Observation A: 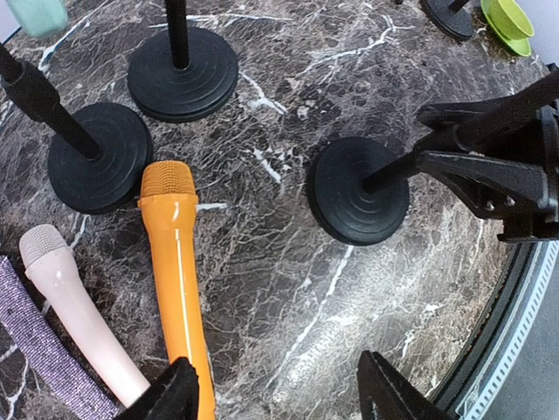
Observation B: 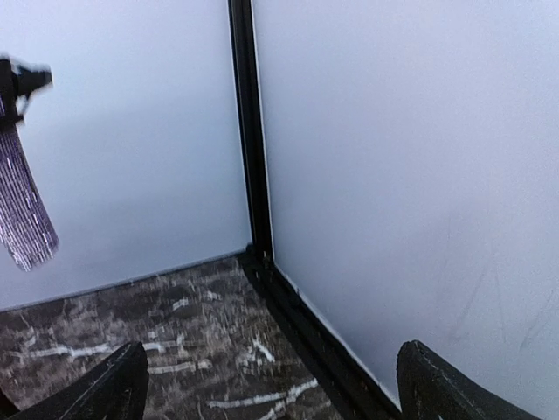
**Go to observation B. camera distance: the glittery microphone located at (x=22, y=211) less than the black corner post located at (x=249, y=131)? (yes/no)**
yes

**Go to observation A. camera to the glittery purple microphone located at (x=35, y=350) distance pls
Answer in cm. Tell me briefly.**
That's 18.1 cm.

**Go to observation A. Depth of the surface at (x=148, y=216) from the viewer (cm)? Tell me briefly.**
It's roughly 21.7 cm from the lens.

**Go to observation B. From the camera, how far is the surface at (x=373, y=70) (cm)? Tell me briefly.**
I'd say 22.1 cm.

